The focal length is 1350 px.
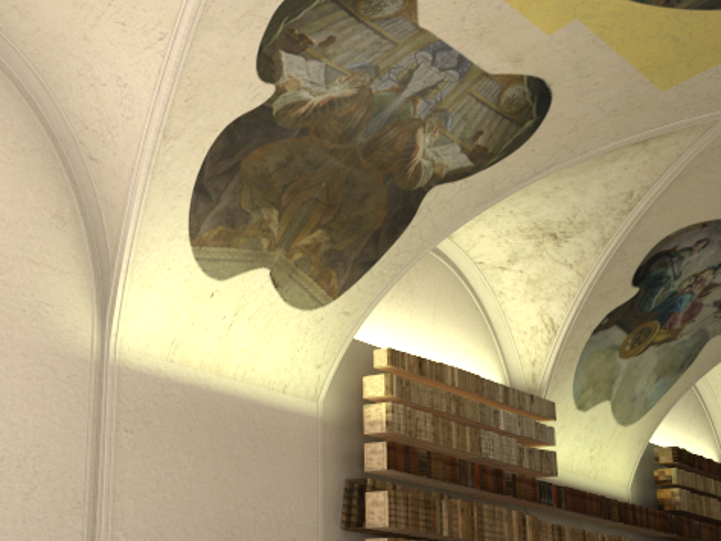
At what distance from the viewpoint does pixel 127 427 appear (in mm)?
11433

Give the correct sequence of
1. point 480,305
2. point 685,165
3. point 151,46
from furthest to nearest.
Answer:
point 480,305
point 685,165
point 151,46

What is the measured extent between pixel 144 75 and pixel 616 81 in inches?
201

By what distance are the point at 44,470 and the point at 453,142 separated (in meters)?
5.20

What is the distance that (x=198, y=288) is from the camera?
39.9 ft

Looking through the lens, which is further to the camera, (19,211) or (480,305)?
(480,305)

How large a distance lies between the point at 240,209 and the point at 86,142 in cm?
159

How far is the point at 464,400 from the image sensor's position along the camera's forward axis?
15400 mm

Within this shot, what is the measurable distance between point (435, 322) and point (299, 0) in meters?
6.49

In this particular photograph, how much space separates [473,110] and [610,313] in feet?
18.2

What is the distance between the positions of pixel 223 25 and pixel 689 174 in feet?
23.6

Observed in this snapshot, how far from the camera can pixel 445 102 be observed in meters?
12.8

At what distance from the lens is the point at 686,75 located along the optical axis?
45.4ft

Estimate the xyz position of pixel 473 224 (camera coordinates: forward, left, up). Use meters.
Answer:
(16.44, -1.34, 0.56)

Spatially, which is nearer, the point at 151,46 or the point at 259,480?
the point at 151,46

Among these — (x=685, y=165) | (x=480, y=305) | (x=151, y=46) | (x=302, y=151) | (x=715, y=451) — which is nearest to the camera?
(x=151, y=46)

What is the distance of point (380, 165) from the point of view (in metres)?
13.0

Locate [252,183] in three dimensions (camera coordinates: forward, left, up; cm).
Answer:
(1205, 97, 78)

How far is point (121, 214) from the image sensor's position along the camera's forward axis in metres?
11.3

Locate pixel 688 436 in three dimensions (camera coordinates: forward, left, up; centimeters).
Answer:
(2304, -531, -269)

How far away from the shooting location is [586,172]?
51.2ft

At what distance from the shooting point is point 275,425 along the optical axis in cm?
1324

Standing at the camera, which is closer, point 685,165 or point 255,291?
point 255,291
